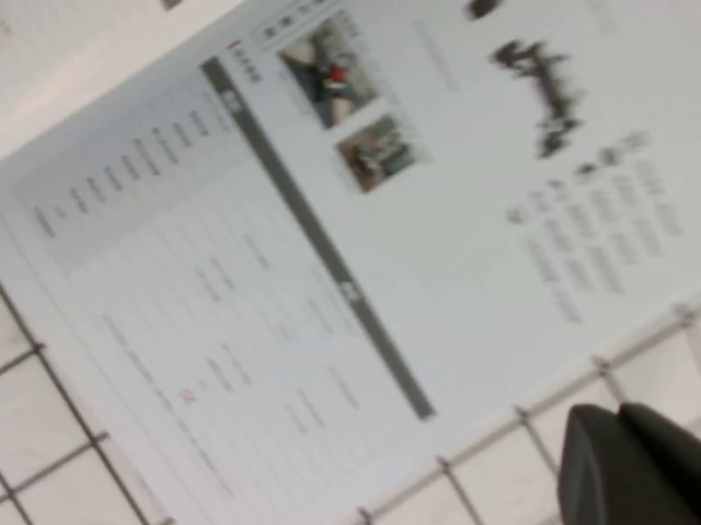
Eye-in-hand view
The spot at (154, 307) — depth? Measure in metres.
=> About 0.279 metres.
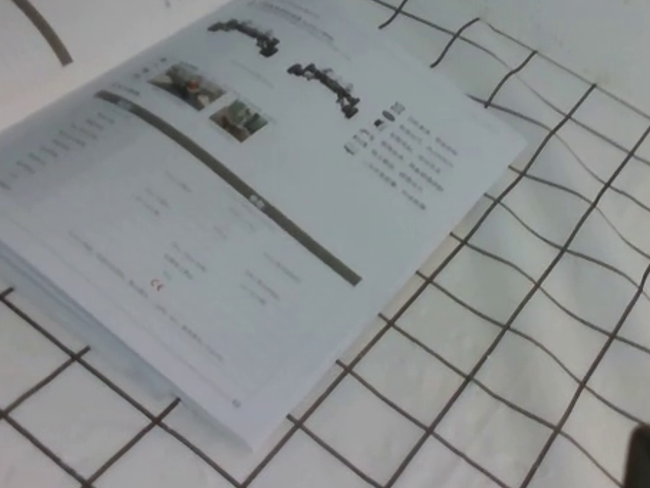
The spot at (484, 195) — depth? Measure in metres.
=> About 0.507 metres.
